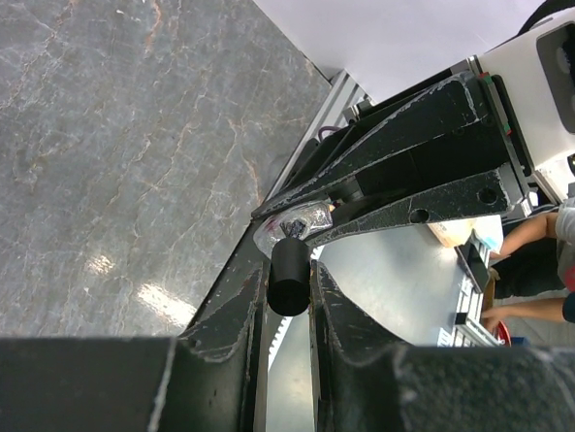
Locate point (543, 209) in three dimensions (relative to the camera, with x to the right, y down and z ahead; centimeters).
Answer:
(94.1, -2.5, 136.4)

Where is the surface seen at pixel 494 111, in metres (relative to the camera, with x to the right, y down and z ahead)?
(0.090, -0.046, 0.163)

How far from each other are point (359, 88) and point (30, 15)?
581mm

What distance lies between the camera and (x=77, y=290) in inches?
16.63

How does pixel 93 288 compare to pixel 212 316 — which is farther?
pixel 93 288

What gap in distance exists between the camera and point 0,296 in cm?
38.2

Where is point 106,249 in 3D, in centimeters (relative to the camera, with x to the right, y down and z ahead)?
(-21.4, 4.0, 45.0)

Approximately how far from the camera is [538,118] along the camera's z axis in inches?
6.44

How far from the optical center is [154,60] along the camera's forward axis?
546 mm

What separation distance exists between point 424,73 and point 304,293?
2.398 feet

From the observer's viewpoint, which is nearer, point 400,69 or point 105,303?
point 105,303

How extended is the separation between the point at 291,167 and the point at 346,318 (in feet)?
1.861

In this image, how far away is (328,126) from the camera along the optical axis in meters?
0.720

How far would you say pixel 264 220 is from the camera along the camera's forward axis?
7.98 inches

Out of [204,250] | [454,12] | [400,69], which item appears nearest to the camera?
[204,250]

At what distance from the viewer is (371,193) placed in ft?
0.755

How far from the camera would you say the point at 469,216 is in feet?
0.579

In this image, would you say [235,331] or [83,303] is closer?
[235,331]

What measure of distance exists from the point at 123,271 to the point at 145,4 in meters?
0.391

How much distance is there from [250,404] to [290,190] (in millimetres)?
141

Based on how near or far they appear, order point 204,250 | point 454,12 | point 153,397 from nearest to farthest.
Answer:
1. point 153,397
2. point 204,250
3. point 454,12

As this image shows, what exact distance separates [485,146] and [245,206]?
43.4cm

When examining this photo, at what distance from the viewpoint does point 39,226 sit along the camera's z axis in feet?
1.366
